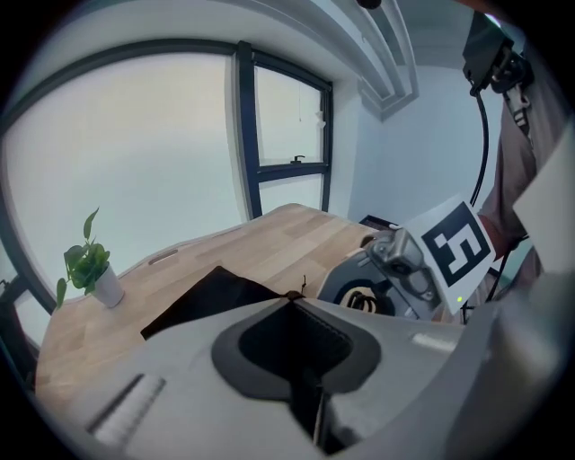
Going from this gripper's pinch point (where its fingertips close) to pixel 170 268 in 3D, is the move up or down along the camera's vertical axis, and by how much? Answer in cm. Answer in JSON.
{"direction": "down", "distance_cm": 5.9}

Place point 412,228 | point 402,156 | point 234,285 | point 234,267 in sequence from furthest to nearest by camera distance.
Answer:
1. point 402,156
2. point 234,267
3. point 234,285
4. point 412,228

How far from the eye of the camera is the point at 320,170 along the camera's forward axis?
1.259m

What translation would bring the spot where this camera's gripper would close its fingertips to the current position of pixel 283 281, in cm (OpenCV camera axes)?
(-2.3, 6.2, 19.0)

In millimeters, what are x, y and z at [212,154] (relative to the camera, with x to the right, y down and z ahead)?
(-441, -444, 648)

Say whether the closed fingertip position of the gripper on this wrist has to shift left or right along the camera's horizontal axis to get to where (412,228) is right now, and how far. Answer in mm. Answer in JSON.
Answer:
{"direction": "right", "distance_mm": 91}

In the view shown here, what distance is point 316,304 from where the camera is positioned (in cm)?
9.6

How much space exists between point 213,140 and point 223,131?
81mm

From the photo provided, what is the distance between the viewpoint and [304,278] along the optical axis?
0.305m

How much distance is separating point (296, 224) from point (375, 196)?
1861 millimetres

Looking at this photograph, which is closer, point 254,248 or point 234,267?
point 234,267

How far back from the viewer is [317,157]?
1.224 m

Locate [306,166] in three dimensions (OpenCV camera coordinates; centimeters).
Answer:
(15.0, -57.4, 111.7)

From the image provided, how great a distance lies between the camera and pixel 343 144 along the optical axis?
108.8cm

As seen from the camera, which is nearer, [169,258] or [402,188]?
[169,258]

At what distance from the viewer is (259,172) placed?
2.711ft

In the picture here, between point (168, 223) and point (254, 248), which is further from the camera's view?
point (168, 223)

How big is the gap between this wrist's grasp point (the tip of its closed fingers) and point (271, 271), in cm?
22.9

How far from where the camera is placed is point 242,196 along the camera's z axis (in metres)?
0.877

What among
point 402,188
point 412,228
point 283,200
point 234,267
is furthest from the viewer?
point 402,188

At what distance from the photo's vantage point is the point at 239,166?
2.509 ft

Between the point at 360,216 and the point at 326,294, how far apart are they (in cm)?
179.4

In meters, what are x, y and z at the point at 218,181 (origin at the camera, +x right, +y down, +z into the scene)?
(-0.431, -0.308, 0.737)

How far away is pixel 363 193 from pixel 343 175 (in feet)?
1.378

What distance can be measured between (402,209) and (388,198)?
10.22 inches

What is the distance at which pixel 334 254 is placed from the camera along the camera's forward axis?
375 mm

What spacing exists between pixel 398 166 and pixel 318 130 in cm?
124.6
